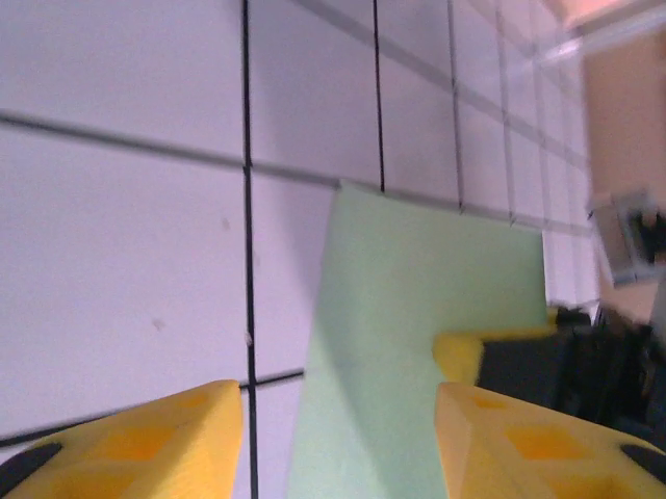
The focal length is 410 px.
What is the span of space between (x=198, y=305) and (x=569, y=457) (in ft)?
0.464

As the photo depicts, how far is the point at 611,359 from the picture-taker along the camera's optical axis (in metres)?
0.174

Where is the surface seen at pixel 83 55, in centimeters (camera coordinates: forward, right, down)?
(14.6, -8.9, -7.1)

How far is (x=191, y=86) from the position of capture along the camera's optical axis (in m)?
0.175

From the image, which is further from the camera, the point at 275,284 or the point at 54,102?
the point at 275,284

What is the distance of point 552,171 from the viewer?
0.496m

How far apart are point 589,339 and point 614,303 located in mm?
552

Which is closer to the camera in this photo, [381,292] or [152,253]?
[152,253]

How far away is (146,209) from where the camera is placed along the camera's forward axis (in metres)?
0.158

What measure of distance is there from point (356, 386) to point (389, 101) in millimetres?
182

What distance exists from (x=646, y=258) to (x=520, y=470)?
0.157 metres

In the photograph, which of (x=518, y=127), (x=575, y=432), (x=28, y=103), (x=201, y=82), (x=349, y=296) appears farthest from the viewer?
(x=518, y=127)

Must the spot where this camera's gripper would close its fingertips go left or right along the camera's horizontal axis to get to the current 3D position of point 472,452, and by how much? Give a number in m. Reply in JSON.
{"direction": "right", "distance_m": 0.024}

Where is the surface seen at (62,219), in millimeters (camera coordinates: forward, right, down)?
(138, -91, -11)

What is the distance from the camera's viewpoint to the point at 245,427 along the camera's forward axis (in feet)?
0.594

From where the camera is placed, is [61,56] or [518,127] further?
[518,127]

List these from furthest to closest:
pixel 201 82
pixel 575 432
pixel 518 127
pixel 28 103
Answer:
pixel 518 127
pixel 201 82
pixel 28 103
pixel 575 432

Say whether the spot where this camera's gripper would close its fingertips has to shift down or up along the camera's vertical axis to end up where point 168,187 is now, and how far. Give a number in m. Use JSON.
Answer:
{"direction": "up", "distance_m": 0.060}

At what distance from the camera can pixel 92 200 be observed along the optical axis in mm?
145

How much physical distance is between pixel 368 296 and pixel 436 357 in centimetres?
5.1

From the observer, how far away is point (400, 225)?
0.270m

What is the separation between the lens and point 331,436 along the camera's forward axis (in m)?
0.216

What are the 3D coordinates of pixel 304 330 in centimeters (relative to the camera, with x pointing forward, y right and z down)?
(20.8, -1.4, 4.0)

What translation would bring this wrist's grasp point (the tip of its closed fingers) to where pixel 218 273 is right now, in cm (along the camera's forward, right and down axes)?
(8.4, -5.0, -2.5)

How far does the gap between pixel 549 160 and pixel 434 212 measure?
0.928ft

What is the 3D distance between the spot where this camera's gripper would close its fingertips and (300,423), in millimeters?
121

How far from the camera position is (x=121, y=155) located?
15.3 centimetres
